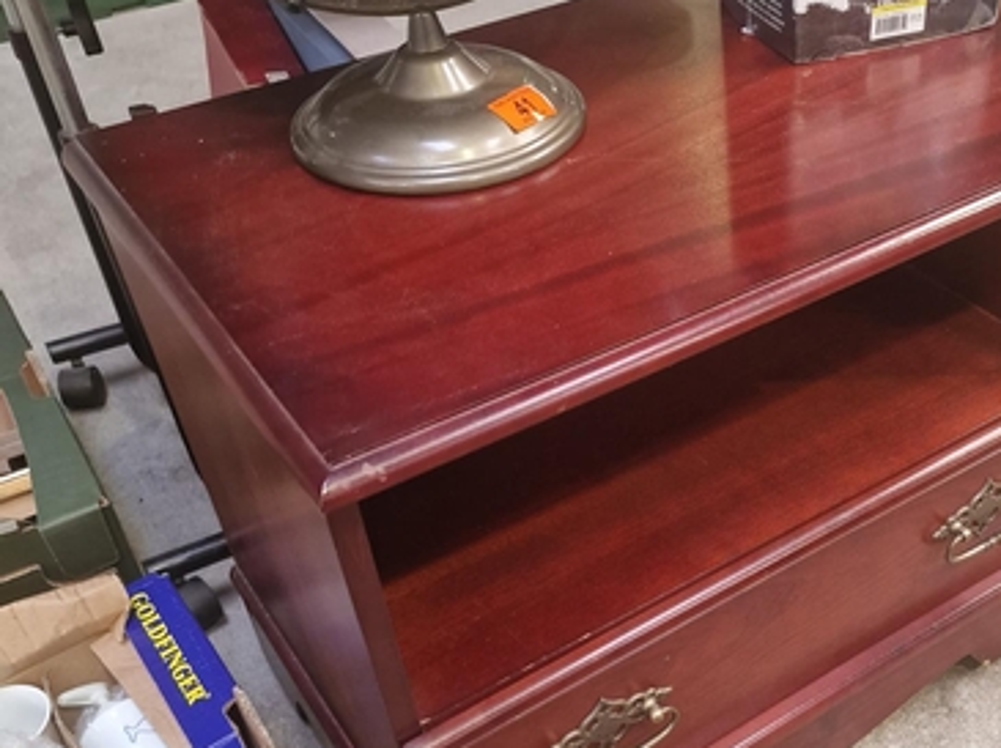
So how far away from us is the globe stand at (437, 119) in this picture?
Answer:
988 mm
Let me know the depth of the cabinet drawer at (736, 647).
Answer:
1092 mm
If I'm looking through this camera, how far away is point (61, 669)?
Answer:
1217 mm
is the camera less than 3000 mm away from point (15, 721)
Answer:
yes
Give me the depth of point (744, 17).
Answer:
1130 mm
